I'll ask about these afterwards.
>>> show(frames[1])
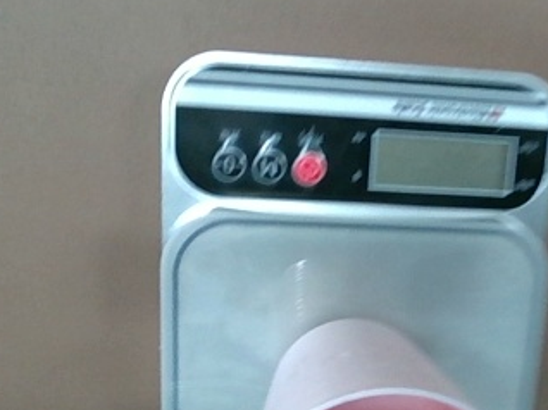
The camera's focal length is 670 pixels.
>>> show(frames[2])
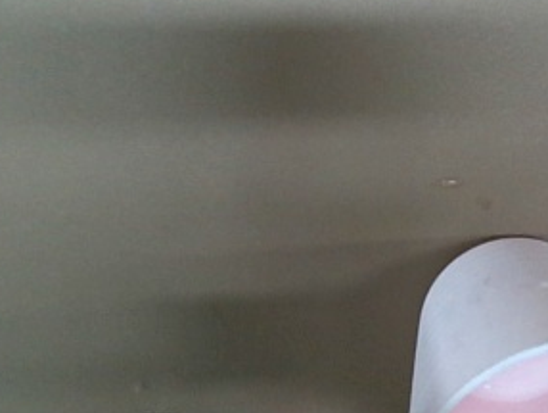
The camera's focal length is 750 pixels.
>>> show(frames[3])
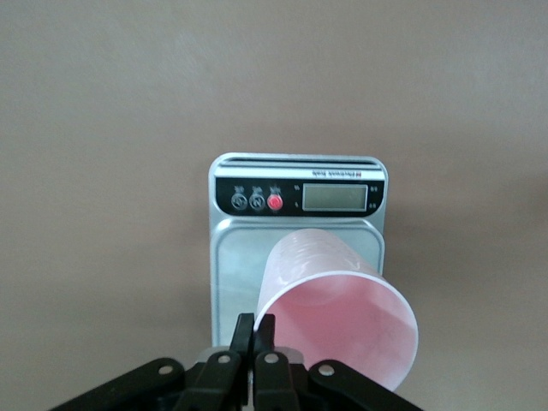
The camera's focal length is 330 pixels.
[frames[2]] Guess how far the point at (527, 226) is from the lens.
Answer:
214 millimeters.
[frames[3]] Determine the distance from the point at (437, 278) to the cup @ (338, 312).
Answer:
168 millimeters.
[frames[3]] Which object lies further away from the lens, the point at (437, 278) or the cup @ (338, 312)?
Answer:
The point at (437, 278).
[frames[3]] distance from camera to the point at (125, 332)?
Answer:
312 millimeters.
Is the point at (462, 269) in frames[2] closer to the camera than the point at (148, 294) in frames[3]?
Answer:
Yes.
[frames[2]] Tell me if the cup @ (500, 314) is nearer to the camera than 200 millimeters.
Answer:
Yes.
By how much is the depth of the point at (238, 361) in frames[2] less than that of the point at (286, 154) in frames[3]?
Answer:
49 millimeters.
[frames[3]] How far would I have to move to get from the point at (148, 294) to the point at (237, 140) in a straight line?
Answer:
164 millimeters.
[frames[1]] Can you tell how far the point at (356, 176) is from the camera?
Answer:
250 millimeters.
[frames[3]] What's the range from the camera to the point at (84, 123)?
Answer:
267 millimeters.
